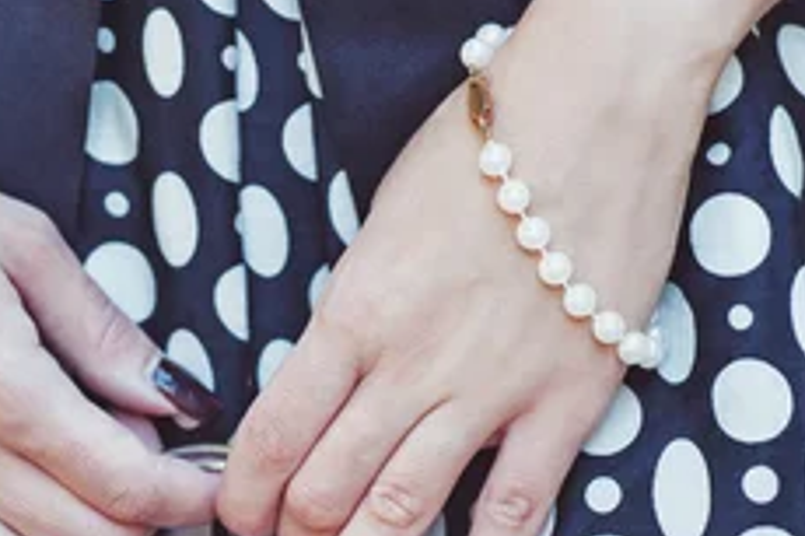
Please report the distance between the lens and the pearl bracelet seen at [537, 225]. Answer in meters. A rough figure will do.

around 1.02 m

